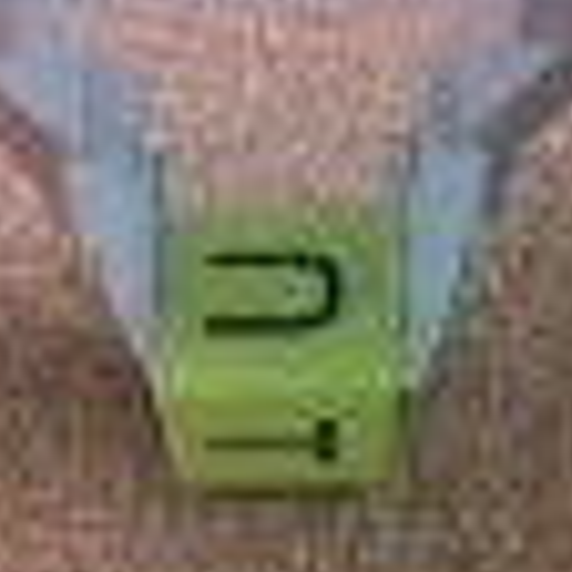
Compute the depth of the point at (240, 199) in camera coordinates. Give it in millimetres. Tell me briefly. Around 222 millimetres.
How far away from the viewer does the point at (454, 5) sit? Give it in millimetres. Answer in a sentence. I'd estimate 251 millimetres.
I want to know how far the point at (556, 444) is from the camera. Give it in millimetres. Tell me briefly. Close to 190 millimetres.
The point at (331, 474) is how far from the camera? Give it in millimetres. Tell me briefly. Roughly 184 millimetres from the viewpoint.
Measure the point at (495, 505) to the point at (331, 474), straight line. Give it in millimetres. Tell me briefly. Close to 29 millimetres.
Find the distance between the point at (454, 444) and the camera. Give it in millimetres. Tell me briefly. Close to 191 millimetres.
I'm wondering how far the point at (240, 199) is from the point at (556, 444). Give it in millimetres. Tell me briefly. Roughly 80 millimetres.
